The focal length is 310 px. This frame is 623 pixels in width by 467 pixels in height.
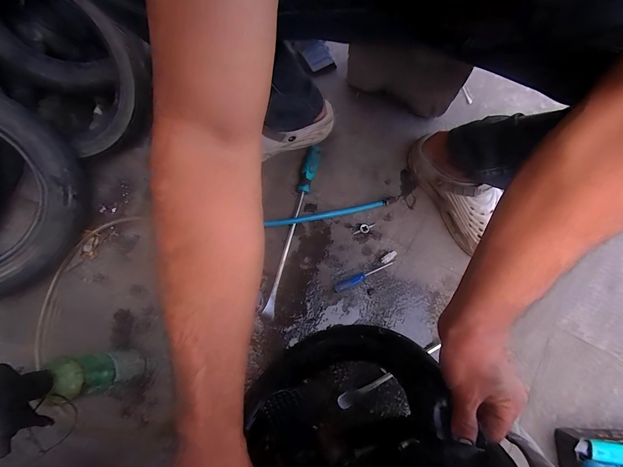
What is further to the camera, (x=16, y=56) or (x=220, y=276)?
(x=16, y=56)

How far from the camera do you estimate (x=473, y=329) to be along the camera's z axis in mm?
312

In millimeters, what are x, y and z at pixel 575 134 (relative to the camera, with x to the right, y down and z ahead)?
(226, -85, 268)

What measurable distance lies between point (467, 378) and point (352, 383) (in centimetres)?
29.0

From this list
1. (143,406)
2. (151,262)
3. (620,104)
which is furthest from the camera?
(151,262)

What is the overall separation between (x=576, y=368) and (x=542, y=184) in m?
0.498

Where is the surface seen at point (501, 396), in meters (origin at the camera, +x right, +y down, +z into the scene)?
(0.183, 0.158, 0.303)

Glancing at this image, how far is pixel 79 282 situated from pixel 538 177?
739mm

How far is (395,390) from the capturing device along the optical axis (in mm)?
560

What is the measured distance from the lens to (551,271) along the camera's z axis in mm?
285

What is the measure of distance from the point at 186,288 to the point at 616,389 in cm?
75.5

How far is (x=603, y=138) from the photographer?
0.254 m

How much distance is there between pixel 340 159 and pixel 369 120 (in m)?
0.115

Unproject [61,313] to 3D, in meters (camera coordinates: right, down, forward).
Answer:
(-0.457, 0.146, 0.574)

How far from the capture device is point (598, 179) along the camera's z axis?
25.6cm

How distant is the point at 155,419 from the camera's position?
54.1 centimetres

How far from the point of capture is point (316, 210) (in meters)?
0.658

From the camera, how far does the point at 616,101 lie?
0.818 ft

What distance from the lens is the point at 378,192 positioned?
0.673 meters

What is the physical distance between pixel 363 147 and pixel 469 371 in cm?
51.2

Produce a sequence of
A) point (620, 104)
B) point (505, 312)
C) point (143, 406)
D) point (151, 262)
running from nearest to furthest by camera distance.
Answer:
point (620, 104), point (505, 312), point (143, 406), point (151, 262)

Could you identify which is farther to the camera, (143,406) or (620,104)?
(143,406)

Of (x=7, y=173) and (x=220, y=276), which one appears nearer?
(x=220, y=276)
